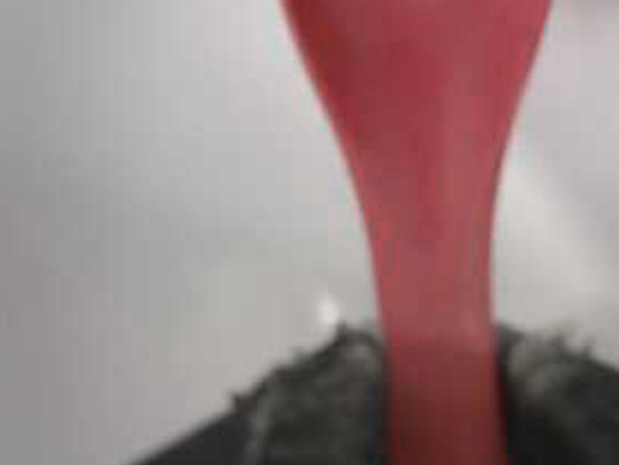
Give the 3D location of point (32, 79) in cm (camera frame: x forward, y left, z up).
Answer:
(21.8, 4.1, 2.3)

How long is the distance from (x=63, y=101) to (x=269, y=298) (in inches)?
1.71

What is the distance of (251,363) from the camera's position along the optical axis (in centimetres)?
22.1

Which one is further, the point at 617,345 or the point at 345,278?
the point at 345,278

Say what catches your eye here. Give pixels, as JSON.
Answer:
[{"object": "spoon", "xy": [416, 7]}]

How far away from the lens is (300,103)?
0.228 metres

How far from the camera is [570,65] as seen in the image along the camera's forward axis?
0.218 metres

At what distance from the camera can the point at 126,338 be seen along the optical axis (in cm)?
21.6

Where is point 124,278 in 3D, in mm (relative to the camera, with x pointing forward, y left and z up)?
(221, 28, -7)

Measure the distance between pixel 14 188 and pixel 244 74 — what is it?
40 millimetres

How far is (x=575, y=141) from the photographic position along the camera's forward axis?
219mm

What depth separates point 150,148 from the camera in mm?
226

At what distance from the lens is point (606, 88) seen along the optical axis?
0.216 meters

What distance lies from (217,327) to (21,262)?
31 mm

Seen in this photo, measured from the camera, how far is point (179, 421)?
0.688 ft
